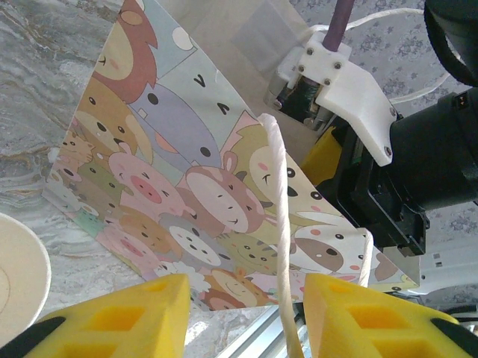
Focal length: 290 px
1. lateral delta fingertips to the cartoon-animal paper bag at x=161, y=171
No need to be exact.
Around 5cm left.
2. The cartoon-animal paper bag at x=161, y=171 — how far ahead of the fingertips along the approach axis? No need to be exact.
The cartoon-animal paper bag at x=161, y=171 is 10cm ahead.
